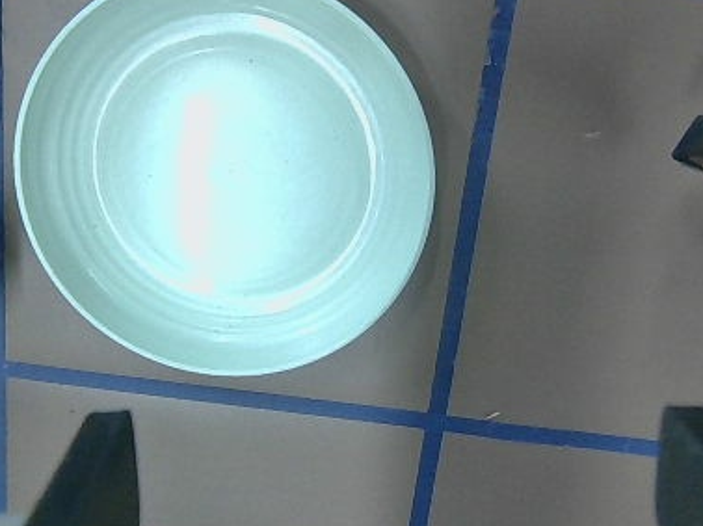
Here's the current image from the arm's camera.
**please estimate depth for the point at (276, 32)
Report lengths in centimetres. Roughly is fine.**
39 centimetres

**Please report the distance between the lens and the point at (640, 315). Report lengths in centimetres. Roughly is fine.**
45 centimetres

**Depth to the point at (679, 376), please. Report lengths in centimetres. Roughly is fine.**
46 centimetres

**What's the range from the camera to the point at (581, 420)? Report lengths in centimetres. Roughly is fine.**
47 centimetres

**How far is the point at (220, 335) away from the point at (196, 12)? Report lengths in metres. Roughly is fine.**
0.16 metres

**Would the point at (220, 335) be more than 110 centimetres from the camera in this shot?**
No

